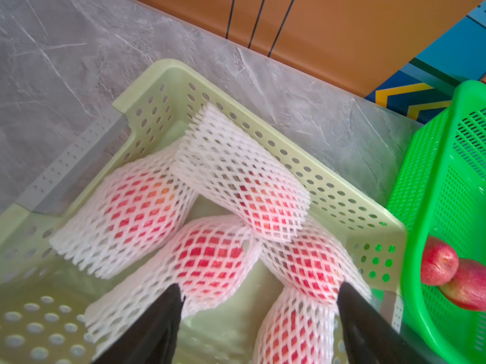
The separation between the fingertips and the pale yellow basket at pixel x=319, y=186 measures 148 mm.
